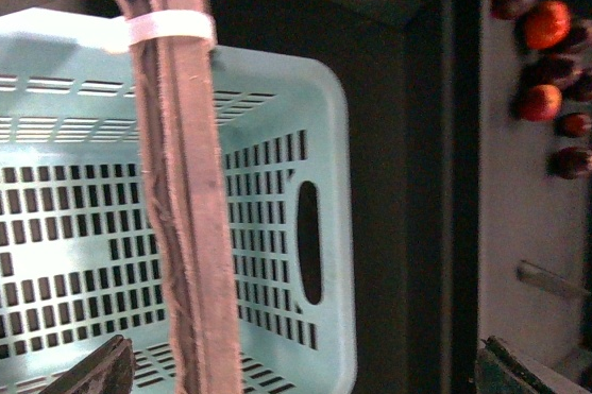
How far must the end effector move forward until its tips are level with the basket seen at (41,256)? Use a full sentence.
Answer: The forward distance from the fingertips along the tool axis to the basket seen at (41,256) is 244 millimeters.
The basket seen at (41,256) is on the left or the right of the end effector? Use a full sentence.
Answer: With respect to the fingers, the basket seen at (41,256) is located on the left.
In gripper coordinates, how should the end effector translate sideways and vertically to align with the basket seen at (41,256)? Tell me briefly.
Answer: Go 206 millimeters to the left and 118 millimeters down.
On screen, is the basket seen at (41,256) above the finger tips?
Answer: Yes.
